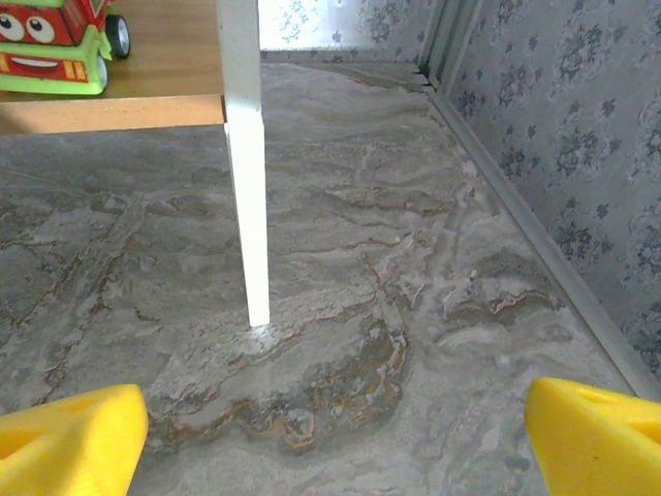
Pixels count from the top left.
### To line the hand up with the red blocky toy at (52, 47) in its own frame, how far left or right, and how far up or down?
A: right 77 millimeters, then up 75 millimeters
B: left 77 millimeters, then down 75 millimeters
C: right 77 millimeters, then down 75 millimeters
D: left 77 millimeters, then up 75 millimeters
D: left 77 millimeters, then up 75 millimeters

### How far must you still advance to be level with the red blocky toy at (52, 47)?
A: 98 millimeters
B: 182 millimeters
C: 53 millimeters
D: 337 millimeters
C: 53 millimeters

